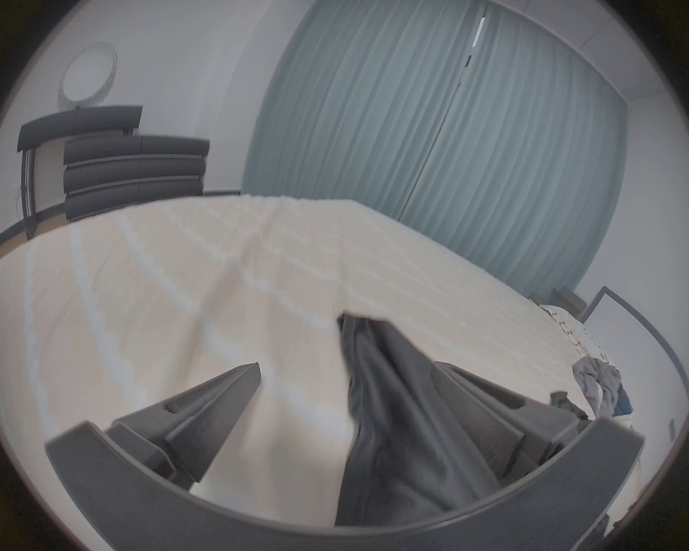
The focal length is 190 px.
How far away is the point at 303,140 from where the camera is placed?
1376mm

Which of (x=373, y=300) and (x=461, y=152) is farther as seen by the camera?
(x=461, y=152)

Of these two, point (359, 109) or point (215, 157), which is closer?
point (359, 109)

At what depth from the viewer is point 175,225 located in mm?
200

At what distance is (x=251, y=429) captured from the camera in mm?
76

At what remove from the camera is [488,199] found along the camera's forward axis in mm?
1050

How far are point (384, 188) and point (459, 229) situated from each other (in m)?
0.626

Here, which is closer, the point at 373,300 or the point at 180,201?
the point at 373,300

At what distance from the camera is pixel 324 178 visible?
144.1 centimetres

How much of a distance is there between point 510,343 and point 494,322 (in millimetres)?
64

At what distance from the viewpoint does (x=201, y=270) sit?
0.158 metres

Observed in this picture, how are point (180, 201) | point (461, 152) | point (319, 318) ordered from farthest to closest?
point (461, 152) > point (180, 201) > point (319, 318)

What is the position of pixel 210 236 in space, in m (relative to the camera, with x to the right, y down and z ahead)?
(-0.179, -0.052, 0.213)

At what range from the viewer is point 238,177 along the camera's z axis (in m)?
1.640

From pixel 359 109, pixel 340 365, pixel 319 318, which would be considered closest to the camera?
pixel 340 365

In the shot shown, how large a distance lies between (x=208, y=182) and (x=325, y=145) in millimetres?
1148

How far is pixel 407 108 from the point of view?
102.1 centimetres

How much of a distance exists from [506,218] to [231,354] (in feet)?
5.306

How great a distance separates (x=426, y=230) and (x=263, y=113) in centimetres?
189.2

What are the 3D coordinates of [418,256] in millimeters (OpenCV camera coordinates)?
(221, -54, 530)

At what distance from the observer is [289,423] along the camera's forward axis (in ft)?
0.287

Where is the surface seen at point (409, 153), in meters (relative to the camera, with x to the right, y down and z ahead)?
(0.464, -0.869, 1.146)

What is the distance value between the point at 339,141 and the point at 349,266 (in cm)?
144.3
